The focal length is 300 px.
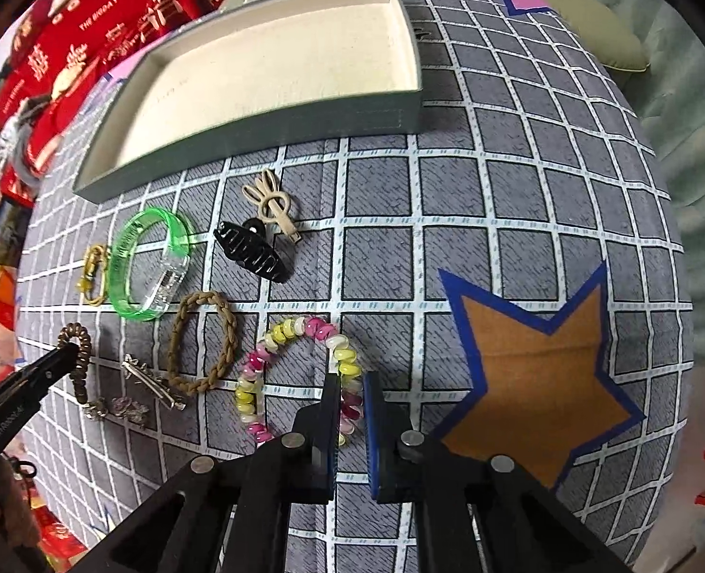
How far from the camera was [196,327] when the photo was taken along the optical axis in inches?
6.01

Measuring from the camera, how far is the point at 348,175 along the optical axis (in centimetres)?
15.6

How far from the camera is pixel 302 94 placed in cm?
17.3

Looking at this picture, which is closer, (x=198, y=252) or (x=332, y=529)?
(x=332, y=529)

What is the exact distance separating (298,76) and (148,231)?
0.157 metres

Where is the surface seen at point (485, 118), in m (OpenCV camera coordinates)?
(0.084, -0.108, 0.153)

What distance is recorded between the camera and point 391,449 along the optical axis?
69 mm

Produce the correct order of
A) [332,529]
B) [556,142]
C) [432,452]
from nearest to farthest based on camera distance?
1. [432,452]
2. [332,529]
3. [556,142]

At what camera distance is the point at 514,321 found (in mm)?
129

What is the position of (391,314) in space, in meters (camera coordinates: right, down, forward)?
(0.018, 0.013, 0.139)

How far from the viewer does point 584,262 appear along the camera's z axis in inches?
5.07

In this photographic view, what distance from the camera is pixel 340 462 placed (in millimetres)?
127

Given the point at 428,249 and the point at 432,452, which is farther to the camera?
the point at 428,249

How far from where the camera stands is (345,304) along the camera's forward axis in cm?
14.2

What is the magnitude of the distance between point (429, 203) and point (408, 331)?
0.220ft

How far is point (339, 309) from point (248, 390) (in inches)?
2.47

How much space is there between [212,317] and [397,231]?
0.111 meters
